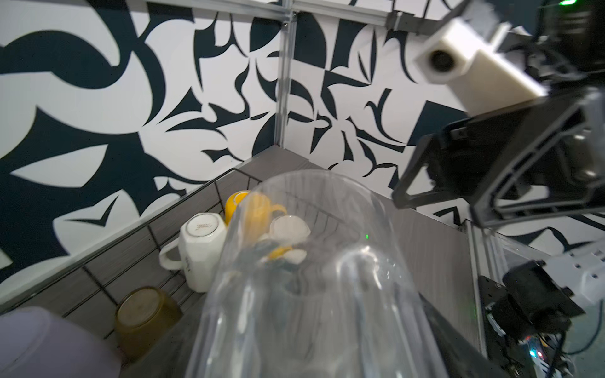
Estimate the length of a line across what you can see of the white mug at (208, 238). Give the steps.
Physical size ≈ 9.9 cm
Opposite edges: (183, 271), (223, 220)
Size in pixels = √((223 − 183)² + (271 − 220)²) = 65 px
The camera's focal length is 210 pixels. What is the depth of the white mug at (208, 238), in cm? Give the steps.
Distance = focal length × physical size / size in pixels = 210 × 9.9 / 65 = 32.0 cm
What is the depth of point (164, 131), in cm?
48.9
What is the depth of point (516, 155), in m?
0.12
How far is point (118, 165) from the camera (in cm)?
43.3
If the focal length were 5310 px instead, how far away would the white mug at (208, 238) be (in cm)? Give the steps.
Distance = focal length × physical size / size in pixels = 5310 × 9.9 / 65 = 808.8 cm
